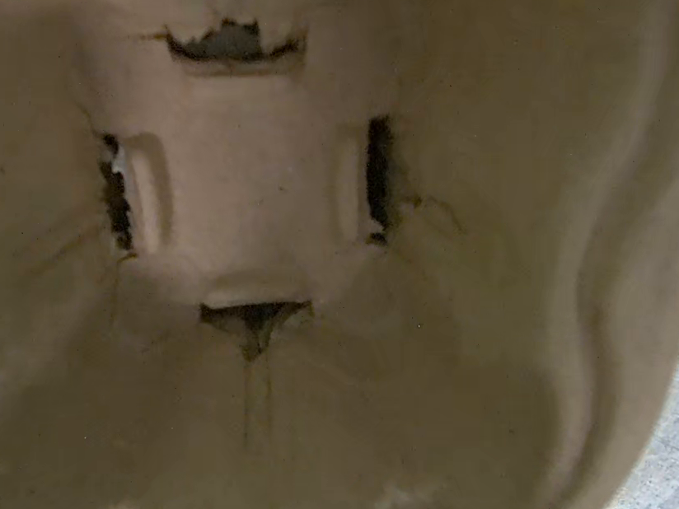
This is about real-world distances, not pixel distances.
<question>What distance separates the spot at [375, 175] from the spot at [284, 258]? No need to be exact.</question>
<answer>2 cm</answer>
<question>Quick one: depth of the spot at [159, 129]? No need to be exact.</question>
<answer>9 cm</answer>
<question>Depth to the spot at [284, 258], please. No need to be exact.</question>
<answer>10 cm</answer>
<question>Depth estimate for the spot at [303, 253], please. No need to be exact.</question>
<answer>10 cm</answer>
<question>how far is the spot at [159, 129] from the spot at [303, 253] in real life
No need to be exact.</question>
<answer>3 cm</answer>
<question>When you look at this picture and think about how far things are from the camera, which would you say is nearer, the spot at [359, 268] or the spot at [601, 324]?</question>
<answer>the spot at [601, 324]</answer>
<question>Tell me the distance from the viewpoint to the spot at [375, 175]. No need to be exact.</question>
<answer>10 cm</answer>
